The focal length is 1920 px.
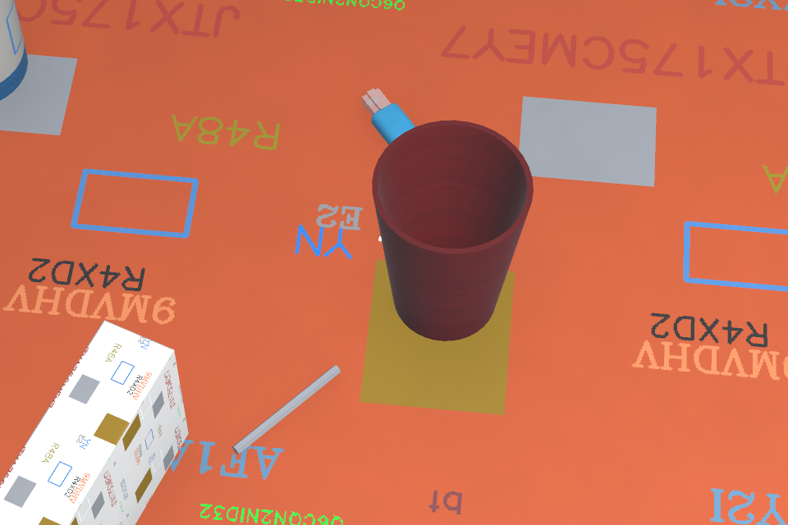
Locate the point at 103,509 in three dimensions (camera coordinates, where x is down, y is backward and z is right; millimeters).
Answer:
(117, -906, -138)

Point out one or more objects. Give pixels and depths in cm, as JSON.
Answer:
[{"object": "plug", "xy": [386, 116], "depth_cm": 108.6}, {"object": "cup", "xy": [450, 209], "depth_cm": 101.8}]

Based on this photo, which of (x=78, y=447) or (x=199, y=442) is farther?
(x=199, y=442)

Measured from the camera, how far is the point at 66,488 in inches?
34.48

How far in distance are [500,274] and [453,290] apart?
27 millimetres

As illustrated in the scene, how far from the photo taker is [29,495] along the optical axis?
874 millimetres

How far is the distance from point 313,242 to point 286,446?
4.94 inches

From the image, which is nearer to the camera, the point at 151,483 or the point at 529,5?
the point at 151,483

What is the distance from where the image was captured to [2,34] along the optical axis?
1.06 metres

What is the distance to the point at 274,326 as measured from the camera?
1.03m

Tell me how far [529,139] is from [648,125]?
0.07 meters

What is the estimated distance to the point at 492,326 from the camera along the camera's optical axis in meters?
1.03

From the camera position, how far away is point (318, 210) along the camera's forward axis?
41.97 inches

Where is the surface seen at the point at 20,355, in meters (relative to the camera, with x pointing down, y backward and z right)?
(0.049, -1.015, -0.198)

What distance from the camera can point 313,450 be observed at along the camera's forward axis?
98.8cm

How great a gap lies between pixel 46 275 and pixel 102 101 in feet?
0.39

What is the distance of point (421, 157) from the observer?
981mm

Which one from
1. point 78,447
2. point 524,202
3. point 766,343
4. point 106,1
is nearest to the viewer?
point 78,447
